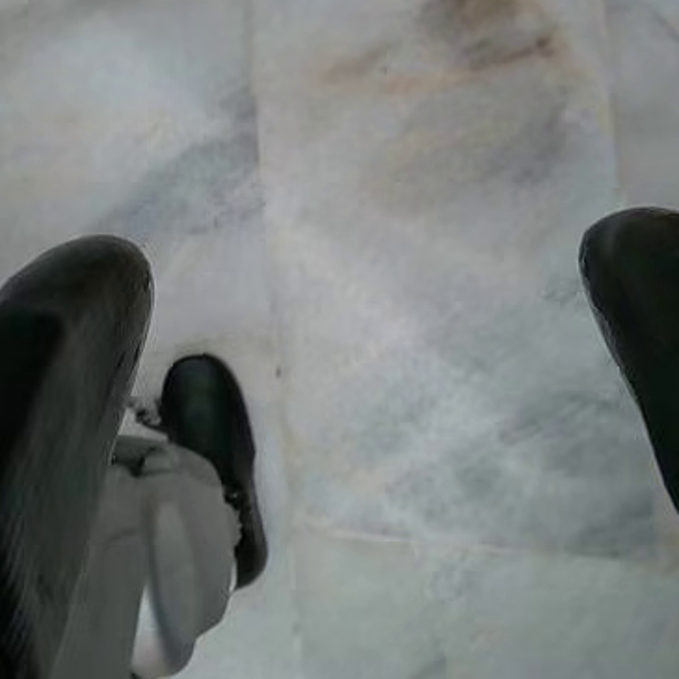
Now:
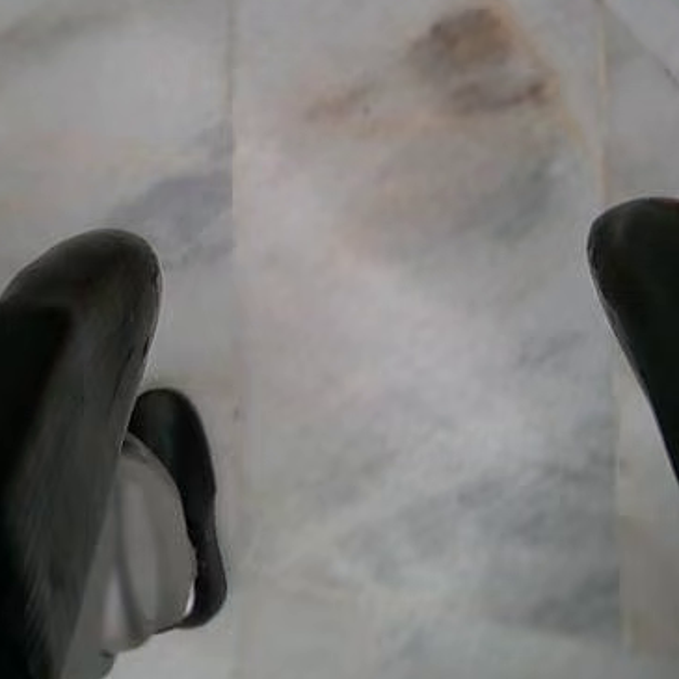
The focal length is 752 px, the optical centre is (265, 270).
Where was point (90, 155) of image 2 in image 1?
[115, 126]
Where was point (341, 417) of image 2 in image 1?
[380, 367]
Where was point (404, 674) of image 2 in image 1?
[460, 613]
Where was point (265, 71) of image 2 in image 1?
[283, 36]
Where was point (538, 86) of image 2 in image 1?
[545, 39]
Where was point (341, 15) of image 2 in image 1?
out of view
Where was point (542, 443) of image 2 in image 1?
[574, 377]
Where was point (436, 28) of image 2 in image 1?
out of view
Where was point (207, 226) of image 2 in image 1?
[237, 189]
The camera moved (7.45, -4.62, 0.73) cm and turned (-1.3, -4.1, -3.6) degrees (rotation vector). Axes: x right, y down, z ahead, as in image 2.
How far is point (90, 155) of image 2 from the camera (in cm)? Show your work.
In image 1: (115, 126)
Lens distortion: small
With the camera's turn undone = (115, 126) rotated by (1.3, 4.1, 3.6) degrees = (179, 103)
Disparity in x = 179 - 90 = 89 px
Pixels from centre = 179 - 265 = -86 px
Depth = (focal length × move right - pixels from centre × move ahead) / disparity = (752 × 7.45 - (-86) × 0.73) / 89 = (5602.4 - (-62.78)) / 89 = 5665.18 / 89 = 63.7 cm
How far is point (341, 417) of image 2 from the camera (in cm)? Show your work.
In image 1: (380, 367)
Lens distortion: small
With the camera's turn undone = (380, 367) rotated by (1.3, 4.1, 3.6) degrees = (429, 360)
Disparity in x = 429 - 341 = 88 px
Pixels from centre = 429 - 265 = 164 px
Depth = (focal length × move right - pixels from centre × move ahead) / disparity = (752 × 7.45 - 164 × 0.73) / 88 = (5602.4 - 119.72) / 88 = 5482.68 / 88 = 62.3 cm
